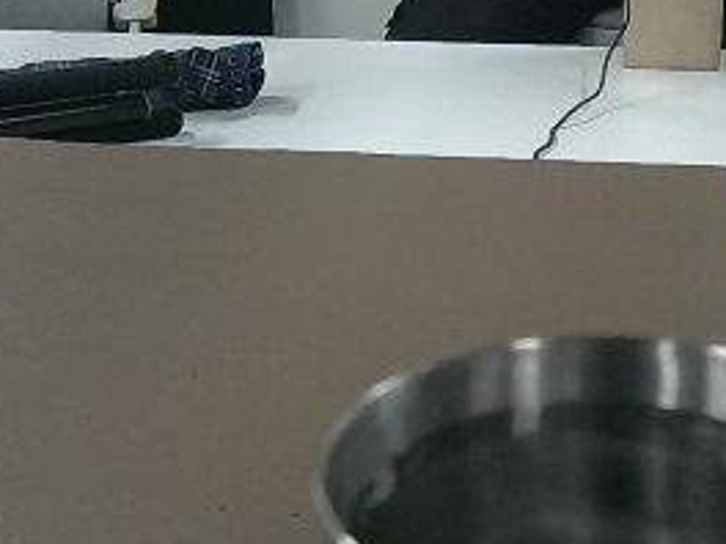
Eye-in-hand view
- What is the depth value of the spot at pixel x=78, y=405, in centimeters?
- Roughly 42.9 centimeters.
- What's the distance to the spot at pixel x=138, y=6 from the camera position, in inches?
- Maybe 87.2 inches.
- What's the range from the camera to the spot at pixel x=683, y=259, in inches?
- It's 20.4 inches away.
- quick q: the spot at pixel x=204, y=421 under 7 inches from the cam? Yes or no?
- No.
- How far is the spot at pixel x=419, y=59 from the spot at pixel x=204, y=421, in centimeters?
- Roughly 89.6 centimeters.
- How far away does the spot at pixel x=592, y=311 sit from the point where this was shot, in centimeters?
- About 47.5 centimeters from the camera.
